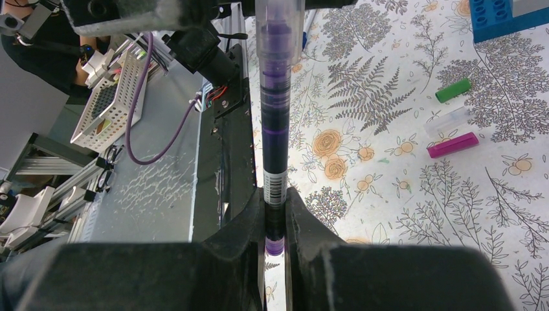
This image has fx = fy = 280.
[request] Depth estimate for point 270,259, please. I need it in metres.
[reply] 0.095 m
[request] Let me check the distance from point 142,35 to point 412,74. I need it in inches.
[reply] 29.1 in
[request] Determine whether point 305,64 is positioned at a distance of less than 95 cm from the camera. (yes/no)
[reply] yes
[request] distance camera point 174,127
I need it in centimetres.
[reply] 62.6 cm
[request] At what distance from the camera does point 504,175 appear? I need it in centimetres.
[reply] 23.2 cm
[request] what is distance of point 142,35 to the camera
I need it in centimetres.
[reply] 77.7 cm
